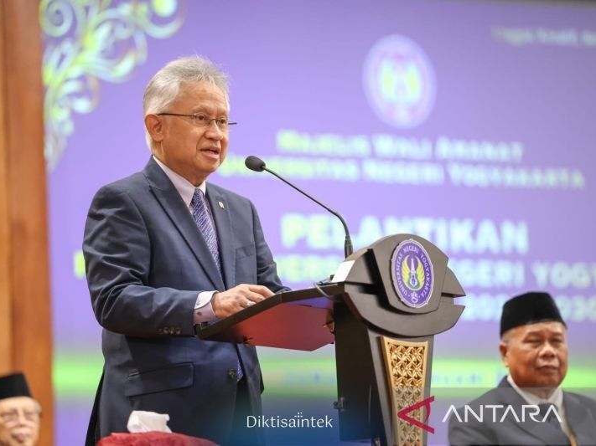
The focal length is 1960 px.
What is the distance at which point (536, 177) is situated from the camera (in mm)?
10544

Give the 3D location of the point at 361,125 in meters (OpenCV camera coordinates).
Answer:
(0.33, -0.50, 10.02)

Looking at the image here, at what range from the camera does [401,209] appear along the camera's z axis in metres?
9.99

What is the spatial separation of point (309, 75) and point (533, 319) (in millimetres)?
5210

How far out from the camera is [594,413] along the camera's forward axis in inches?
174

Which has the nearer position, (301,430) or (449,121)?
(301,430)

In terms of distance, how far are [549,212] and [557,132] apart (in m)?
0.52

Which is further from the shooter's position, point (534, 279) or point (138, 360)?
point (534, 279)

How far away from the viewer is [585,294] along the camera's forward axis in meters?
10.4

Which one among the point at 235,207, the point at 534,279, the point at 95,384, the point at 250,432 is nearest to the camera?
the point at 250,432

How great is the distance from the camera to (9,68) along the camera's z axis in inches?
318

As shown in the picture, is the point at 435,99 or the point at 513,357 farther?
the point at 435,99

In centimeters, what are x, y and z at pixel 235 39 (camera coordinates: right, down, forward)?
(-31, -91, 975)

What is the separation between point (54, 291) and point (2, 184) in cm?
109

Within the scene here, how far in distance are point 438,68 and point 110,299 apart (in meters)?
5.14

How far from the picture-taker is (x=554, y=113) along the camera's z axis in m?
10.8

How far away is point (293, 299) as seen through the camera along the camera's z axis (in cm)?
476

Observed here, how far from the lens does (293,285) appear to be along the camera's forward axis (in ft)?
31.0

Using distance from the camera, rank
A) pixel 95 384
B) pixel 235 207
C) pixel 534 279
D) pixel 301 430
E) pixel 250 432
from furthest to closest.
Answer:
pixel 534 279, pixel 95 384, pixel 235 207, pixel 250 432, pixel 301 430

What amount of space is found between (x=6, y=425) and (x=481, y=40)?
250 inches

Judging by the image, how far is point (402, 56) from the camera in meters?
10.4

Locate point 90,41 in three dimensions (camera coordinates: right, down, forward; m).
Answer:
(-0.97, -0.85, 9.20)

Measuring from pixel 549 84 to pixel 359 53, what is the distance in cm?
129
